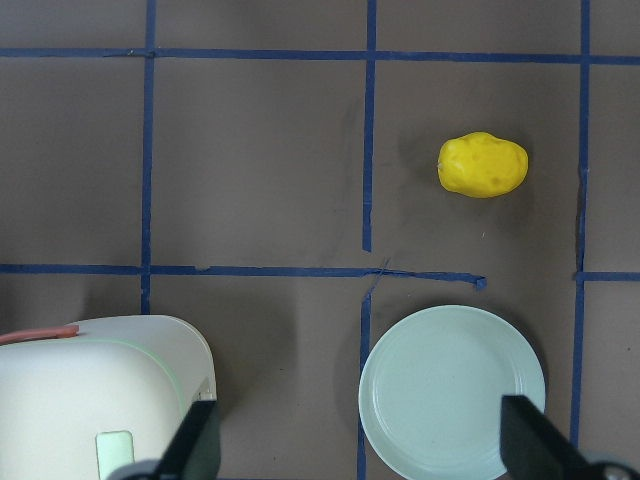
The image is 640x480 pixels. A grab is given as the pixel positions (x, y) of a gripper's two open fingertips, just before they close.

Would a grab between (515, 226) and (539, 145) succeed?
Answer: No

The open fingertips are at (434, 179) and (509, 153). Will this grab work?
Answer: No

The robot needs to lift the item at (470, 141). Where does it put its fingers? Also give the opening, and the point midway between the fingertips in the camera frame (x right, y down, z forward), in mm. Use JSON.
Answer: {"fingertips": [[465, 206], [490, 128]], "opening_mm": 85, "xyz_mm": [159, -73, 484]}

